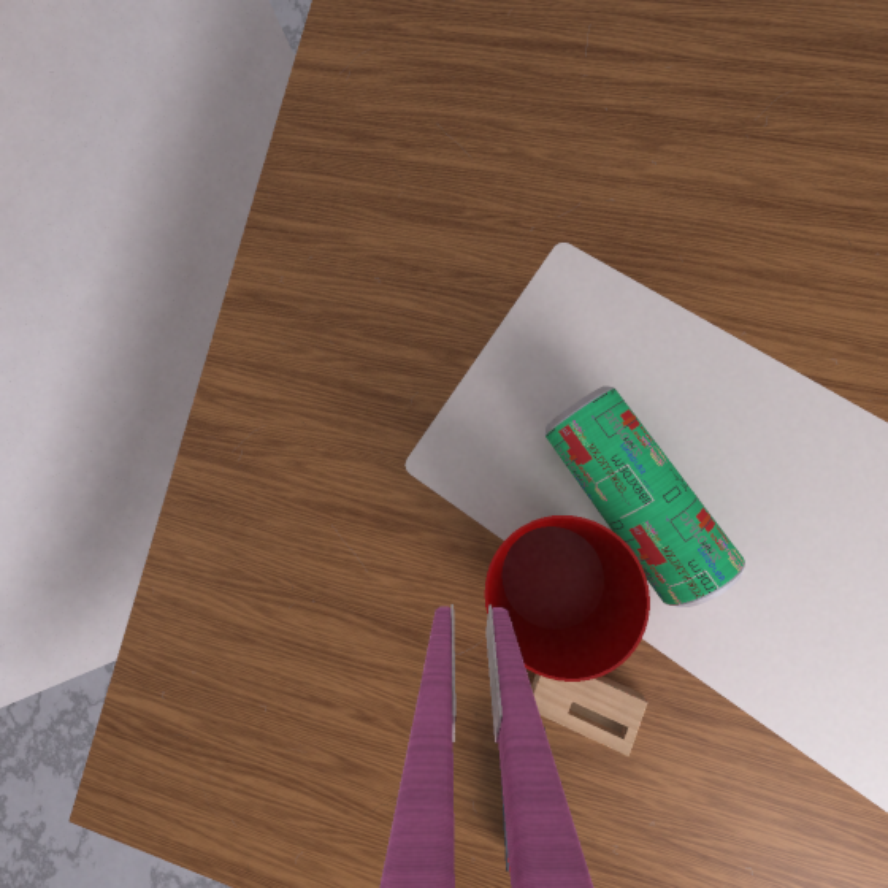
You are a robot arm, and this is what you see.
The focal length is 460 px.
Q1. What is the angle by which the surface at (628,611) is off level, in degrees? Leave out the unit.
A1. 83

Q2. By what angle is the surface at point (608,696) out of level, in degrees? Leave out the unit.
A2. 1

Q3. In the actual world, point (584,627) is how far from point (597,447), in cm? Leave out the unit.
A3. 11.7

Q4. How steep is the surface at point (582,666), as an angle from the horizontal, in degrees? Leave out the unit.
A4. 83

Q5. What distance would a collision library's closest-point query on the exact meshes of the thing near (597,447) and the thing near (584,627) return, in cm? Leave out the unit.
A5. 1.0

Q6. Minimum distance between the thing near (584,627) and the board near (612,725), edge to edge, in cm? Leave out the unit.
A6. 1.3

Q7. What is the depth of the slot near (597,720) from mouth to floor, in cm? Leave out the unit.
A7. 0.8

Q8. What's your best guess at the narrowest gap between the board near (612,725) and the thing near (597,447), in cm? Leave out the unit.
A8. 6.2

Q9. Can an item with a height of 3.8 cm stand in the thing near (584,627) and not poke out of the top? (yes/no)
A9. Yes.

